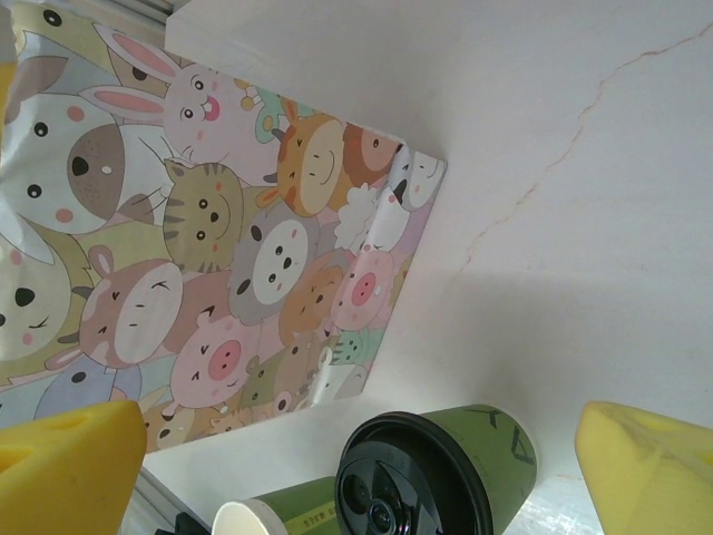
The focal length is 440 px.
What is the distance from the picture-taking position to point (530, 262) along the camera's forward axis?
28.9cm

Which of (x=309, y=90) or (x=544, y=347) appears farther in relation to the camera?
(x=309, y=90)

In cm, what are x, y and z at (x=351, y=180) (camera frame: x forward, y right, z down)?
(26.8, -0.2, -5.4)

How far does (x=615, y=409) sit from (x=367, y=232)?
0.23 metres

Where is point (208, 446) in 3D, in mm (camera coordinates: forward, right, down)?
(548, -183, 225)

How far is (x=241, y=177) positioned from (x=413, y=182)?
0.14m

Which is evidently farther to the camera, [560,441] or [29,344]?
[560,441]

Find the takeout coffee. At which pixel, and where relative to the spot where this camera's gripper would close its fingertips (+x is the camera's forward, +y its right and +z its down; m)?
(496,445), offset (0.144, 0.076, 0.064)

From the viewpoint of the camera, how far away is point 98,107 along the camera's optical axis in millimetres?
158

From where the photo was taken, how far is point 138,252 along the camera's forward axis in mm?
186

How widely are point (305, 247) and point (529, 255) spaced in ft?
0.48

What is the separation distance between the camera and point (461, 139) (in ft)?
1.07

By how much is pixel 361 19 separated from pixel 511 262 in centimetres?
26.8

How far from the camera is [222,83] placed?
0.19 meters

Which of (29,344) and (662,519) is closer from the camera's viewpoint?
(662,519)

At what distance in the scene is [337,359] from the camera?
334mm

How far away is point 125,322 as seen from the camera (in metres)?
0.19

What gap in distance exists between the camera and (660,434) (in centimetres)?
7.5
